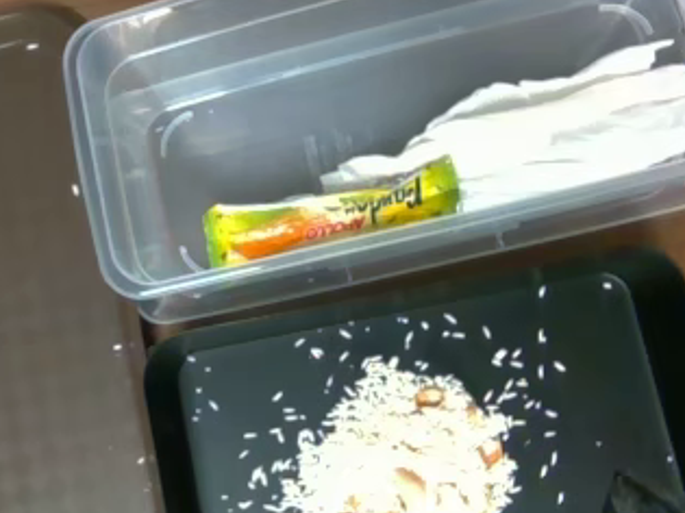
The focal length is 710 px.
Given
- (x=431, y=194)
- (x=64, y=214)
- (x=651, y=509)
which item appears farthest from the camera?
(x=64, y=214)

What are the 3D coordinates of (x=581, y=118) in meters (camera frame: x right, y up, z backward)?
(0.121, 0.071, -0.385)

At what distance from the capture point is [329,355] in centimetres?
38.6

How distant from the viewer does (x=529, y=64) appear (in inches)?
16.11

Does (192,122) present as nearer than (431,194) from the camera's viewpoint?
No

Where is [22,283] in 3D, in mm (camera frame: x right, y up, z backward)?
(-187, -16, -391)

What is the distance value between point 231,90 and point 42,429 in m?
0.223

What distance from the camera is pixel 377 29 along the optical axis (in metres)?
0.395

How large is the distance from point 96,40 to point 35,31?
0.132 metres

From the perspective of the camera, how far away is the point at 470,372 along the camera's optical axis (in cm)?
38.6

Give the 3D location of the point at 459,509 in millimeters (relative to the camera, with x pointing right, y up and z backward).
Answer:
(59, -131, -372)

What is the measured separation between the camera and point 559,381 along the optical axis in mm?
386

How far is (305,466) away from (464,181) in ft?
0.562

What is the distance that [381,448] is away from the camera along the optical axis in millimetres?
377

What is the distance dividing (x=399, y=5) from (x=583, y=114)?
111 millimetres

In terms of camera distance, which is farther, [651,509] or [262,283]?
[262,283]

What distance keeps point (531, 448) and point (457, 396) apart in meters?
0.045

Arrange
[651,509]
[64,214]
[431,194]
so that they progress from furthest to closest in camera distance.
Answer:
1. [64,214]
2. [431,194]
3. [651,509]

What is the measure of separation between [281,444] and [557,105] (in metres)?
0.230

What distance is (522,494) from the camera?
375 mm

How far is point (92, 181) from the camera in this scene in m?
0.307

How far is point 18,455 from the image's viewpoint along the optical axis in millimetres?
376

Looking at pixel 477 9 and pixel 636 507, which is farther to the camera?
pixel 477 9
